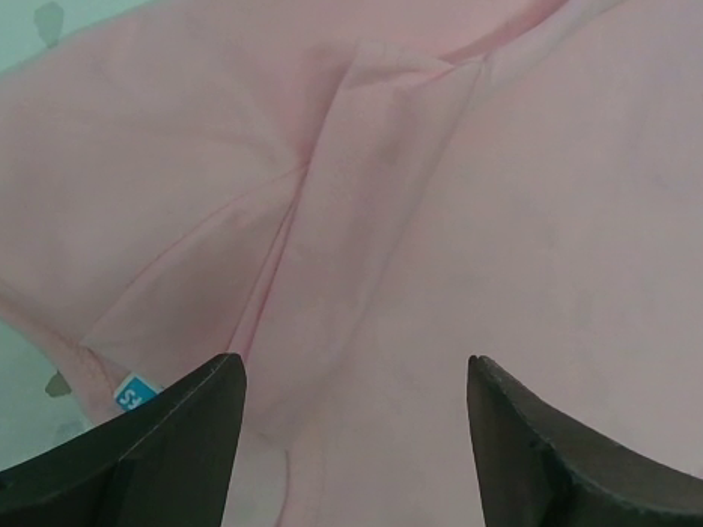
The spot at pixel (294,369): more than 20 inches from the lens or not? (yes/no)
no

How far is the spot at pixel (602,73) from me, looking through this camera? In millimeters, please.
264

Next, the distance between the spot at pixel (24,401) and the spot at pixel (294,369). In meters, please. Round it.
0.10

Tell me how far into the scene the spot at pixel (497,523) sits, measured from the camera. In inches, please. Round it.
4

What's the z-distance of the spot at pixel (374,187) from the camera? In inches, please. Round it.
9

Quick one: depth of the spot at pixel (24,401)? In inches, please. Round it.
8

